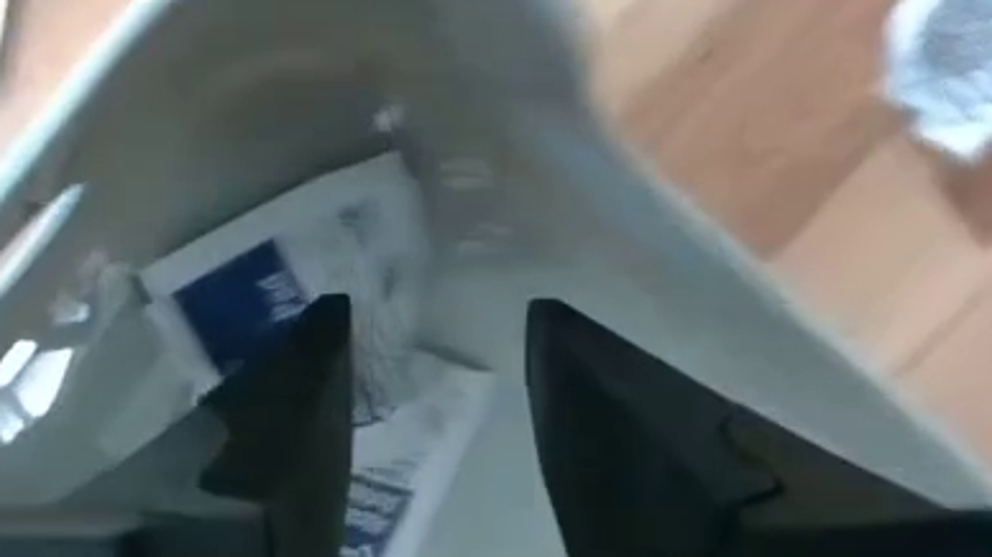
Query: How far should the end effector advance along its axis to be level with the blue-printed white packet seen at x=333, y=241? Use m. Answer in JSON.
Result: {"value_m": 0.034}
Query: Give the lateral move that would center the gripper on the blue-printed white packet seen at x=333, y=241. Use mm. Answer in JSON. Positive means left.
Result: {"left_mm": 18}
